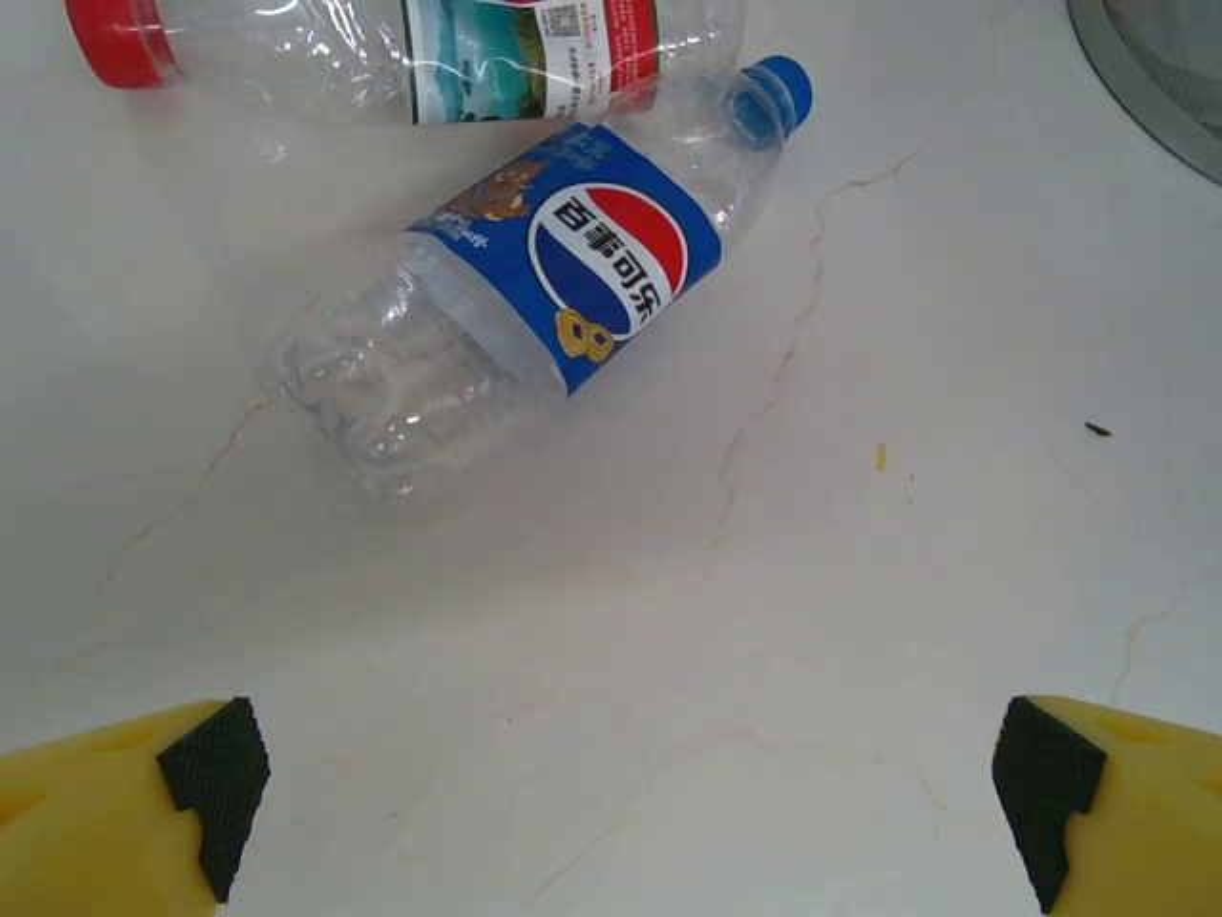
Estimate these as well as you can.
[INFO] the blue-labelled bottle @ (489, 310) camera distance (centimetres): 21.5
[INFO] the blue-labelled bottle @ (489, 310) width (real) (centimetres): 7.1
